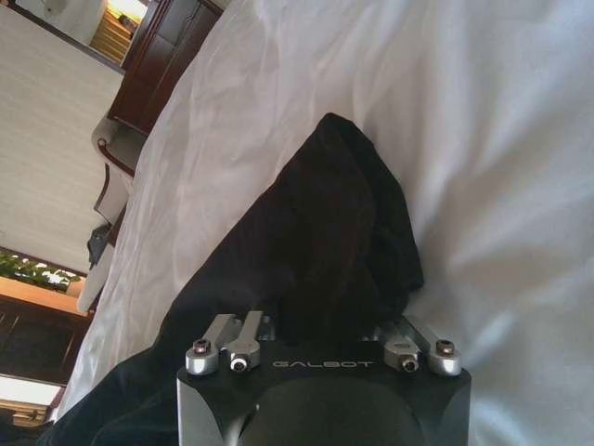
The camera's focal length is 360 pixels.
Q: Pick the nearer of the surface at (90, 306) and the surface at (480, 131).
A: The surface at (480, 131)
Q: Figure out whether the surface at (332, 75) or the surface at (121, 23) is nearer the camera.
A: The surface at (332, 75)
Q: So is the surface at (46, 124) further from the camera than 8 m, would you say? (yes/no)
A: No
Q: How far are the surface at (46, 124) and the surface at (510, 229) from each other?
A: 3.981 m
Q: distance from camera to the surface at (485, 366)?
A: 0.128 m
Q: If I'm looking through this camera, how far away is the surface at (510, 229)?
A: 0.137 m
